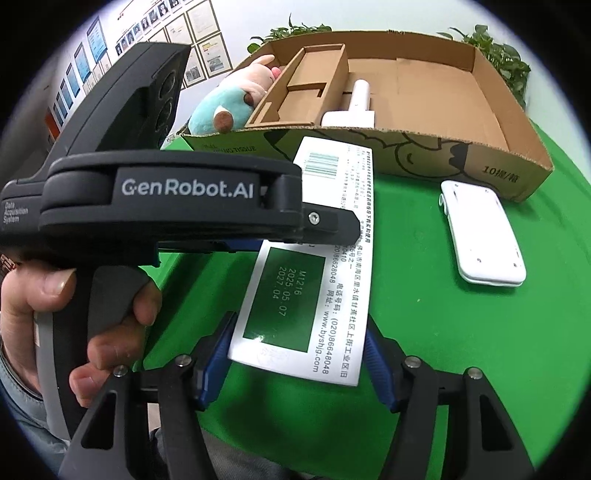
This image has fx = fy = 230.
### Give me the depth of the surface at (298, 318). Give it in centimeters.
The range from the camera to the surface at (298, 318) is 10.8 centimeters.

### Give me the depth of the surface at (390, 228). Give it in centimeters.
The range from the camera to the surface at (390, 228) is 17.3 centimeters.

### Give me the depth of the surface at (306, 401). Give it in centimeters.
The range from the camera to the surface at (306, 401) is 12.3 centimeters.

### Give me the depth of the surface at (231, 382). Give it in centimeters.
The range from the camera to the surface at (231, 382) is 14.0 centimeters.

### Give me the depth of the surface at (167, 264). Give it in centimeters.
The range from the camera to the surface at (167, 264) is 20.2 centimeters.

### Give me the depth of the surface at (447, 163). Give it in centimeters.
The range from the camera to the surface at (447, 163) is 15.7 centimeters.

